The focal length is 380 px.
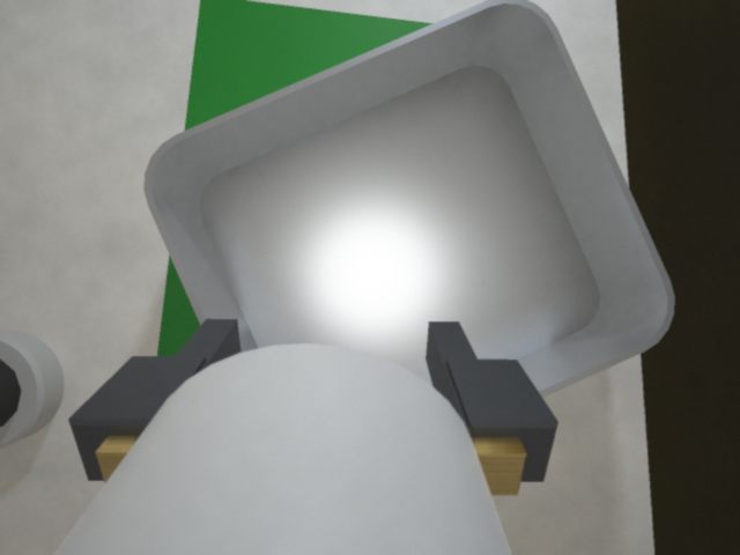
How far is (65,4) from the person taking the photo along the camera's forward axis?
1.044 ft

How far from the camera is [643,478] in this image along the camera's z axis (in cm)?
32.1

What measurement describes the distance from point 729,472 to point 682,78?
62.9cm

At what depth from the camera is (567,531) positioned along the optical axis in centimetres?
31.9

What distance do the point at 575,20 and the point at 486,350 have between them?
28.9 cm

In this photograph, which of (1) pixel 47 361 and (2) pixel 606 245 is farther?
(1) pixel 47 361

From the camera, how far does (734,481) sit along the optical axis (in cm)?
58.1

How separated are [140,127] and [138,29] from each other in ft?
0.269

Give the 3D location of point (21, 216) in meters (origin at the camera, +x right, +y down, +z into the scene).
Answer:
(-0.287, -0.050, 0.316)

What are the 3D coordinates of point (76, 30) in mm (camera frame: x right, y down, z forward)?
(-243, -205, 318)

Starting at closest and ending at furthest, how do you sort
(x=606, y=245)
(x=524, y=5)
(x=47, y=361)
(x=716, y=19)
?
(x=524, y=5)
(x=606, y=245)
(x=47, y=361)
(x=716, y=19)

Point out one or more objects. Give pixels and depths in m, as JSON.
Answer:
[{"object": "bin", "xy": [421, 207], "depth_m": 0.315}]

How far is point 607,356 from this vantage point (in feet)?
0.820

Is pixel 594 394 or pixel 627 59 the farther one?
pixel 627 59

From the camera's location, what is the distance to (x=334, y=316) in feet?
1.027

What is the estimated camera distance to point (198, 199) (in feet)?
1.015

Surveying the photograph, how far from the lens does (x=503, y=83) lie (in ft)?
1.040

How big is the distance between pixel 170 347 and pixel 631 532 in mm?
412
